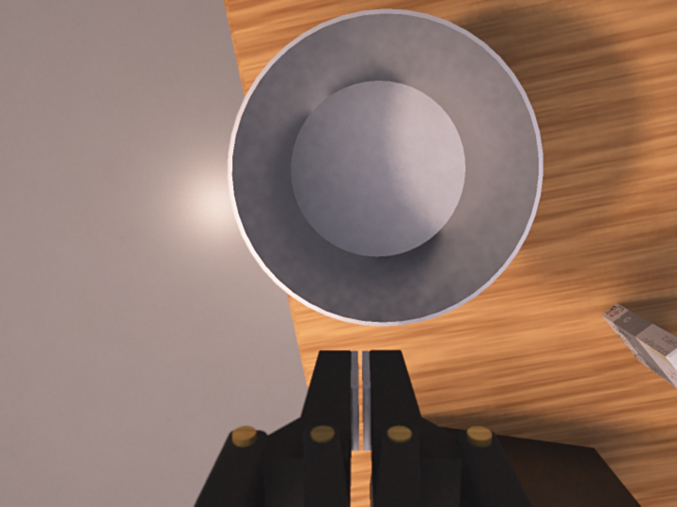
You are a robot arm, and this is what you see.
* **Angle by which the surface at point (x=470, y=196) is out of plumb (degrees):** 10
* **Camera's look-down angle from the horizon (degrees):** 80
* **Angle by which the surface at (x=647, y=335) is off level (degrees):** 90
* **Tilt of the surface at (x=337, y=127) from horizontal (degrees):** 0
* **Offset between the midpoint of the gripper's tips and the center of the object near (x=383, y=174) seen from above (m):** 0.054
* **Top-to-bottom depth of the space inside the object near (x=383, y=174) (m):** 0.070
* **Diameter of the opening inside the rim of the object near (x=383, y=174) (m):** 0.091
